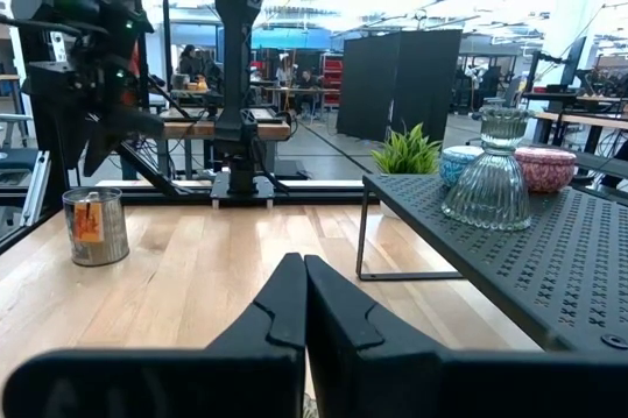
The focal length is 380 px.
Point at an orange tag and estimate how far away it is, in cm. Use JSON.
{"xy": [89, 215], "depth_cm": 49.8}
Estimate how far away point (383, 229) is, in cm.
65.5
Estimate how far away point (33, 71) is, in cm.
45.6
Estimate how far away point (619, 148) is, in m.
3.221
